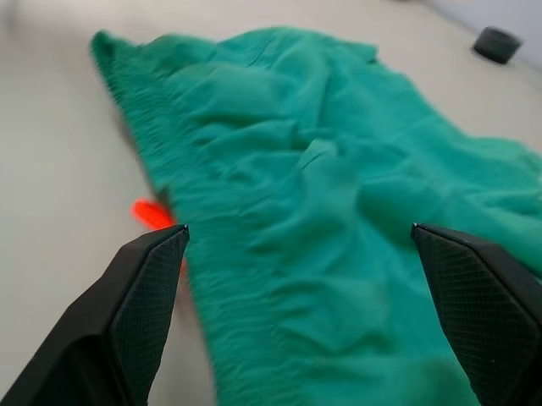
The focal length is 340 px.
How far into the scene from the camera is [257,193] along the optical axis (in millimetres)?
143

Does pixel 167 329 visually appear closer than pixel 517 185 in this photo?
Yes

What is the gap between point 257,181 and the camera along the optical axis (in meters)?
0.153

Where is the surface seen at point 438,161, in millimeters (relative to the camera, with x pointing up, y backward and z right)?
(31, -248, 128)

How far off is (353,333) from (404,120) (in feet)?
0.697

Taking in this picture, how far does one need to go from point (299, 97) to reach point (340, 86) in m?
0.059

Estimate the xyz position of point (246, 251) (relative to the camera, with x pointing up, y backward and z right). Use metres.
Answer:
(-0.018, -0.122, -0.008)

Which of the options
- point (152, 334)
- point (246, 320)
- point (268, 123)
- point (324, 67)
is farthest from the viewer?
point (324, 67)

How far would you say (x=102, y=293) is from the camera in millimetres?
63

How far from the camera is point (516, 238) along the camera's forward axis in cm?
18.1

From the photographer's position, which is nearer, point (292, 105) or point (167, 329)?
point (167, 329)

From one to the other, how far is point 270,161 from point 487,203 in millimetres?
161

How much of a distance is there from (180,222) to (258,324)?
0.152 ft

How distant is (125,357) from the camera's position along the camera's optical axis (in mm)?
61

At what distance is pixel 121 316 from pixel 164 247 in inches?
0.94

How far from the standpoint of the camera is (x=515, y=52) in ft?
1.805

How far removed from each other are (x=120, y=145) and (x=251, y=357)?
5.04 inches

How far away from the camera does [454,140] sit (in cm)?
26.5

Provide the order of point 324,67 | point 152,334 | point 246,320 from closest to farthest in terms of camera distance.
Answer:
point 152,334
point 246,320
point 324,67

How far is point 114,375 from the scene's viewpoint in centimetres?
6.0

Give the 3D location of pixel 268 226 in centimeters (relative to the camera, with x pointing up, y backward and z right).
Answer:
(-0.9, -12.9, 0.1)

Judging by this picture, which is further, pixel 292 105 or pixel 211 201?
pixel 292 105

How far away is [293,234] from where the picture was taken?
130 millimetres
